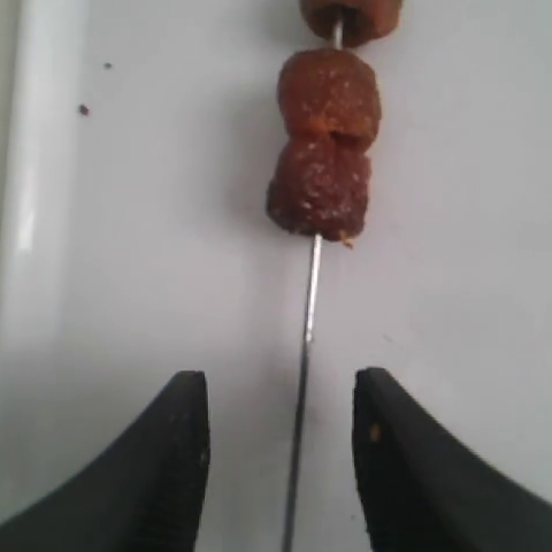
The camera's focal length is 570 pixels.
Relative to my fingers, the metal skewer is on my right.
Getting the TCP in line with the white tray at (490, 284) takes 48 millimeters right and 22 millimeters up.
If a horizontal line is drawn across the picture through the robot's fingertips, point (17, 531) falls below it.
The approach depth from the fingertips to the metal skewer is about 51 millimeters.
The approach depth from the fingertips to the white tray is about 18 millimeters.
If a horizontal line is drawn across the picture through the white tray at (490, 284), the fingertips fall below it.
